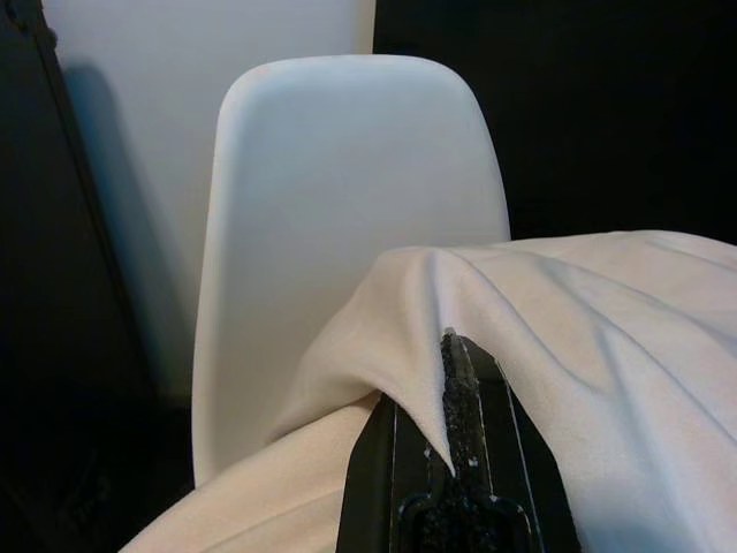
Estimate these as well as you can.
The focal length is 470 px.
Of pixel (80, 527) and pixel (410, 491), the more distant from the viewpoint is pixel (80, 527).
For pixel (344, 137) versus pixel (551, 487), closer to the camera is pixel (551, 487).
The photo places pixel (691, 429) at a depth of 3.5 inches.
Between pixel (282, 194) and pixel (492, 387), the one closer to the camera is pixel (492, 387).
